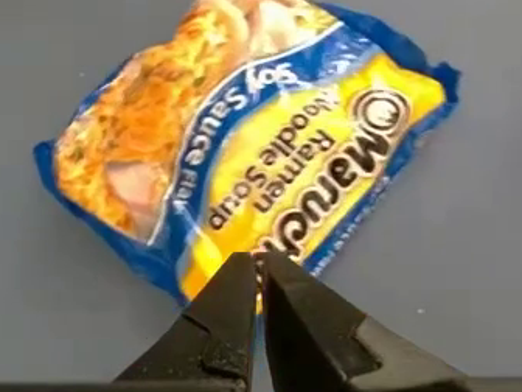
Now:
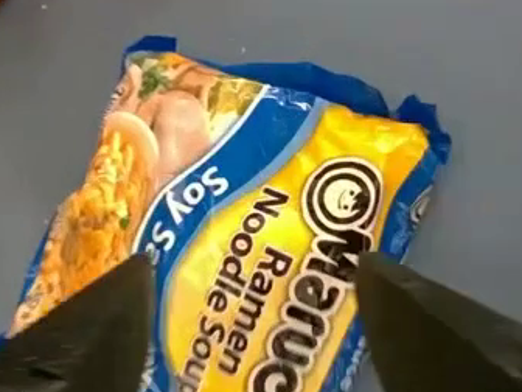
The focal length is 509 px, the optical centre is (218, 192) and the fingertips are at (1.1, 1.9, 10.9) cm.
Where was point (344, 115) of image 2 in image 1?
[391, 61]
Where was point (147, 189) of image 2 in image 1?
[228, 62]
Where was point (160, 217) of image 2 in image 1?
[237, 84]
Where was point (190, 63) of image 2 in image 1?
out of view
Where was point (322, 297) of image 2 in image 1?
[344, 177]
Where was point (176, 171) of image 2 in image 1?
[257, 56]
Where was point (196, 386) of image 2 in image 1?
[227, 217]
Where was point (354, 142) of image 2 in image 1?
[398, 80]
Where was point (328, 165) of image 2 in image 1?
[376, 89]
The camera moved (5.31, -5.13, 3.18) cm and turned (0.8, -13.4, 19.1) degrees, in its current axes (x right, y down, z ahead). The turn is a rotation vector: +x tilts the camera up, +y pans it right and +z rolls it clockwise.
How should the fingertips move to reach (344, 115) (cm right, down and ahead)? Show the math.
Same point in image 1: (391, 61)
Lens distortion: small
With the camera's turn undone = (391, 61) rotated by (-0.8, 13.4, -19.1) degrees = (475, -20)
Disparity in y = -20 - 115 = -135 px
Pixels from centre = -20 - 192 = -212 px
Depth = (focal length * move down - pixels from centre * move ahead) / disparity = (509 * (-5.13) - (-212) * 3.18) / (-135) = (-2611.17 - (-674.16)) / (-135) = -1937.01 / (-135) = 14.3 cm
Right of the camera = (x - centre x) * depth / focal length = (344 - 218) * 14.3 / 509 = 3.5 cm
Down from the camera = (y - centre y) * depth / focal length = (115 - 192) * 14.3 / 509 = -2.2 cm
From the fingertips = (right, down, depth) - fingertips = (3.5, -2.2, 14.3) - (1.1, 1.9, 10.9) = (2.4, -4.1, 3.4) cm
Between the fingers? no
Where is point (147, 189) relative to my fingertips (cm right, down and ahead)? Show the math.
Same point in image 1: (228, 62)
Lens distortion: small
With the camera's turn undone = (228, 62) rotated by (-0.8, 13.4, -19.1) degrees = (304, 51)
Disparity in x = 304 - 147 = 157 px
Pixels from centre = 304 - 218 = 86 px
Depth = (focal length * move right - pixels from centre * move ahead) / disparity = (509 * 5.31 - 86 * 3.18) / 157 = (2702.79 - 273.48) / 157 = 2429.31 / 157 = 15.5 cm
Right of the camera = (x - centre x) * depth / focal length = (147 - 218) * 15.5 / 509 = -2.2 cm
Down from the camera = (y - centre y) * depth / focal length = (189 - 192) * 15.5 / 509 = -0.1 cm
From the fingertips = (right, down, depth) - fingertips = (-2.2, -0.1, 15.5) - (1.1, 1.9, 10.9) = (-3.3, -2.0, 4.6) cm
Between the fingers? no
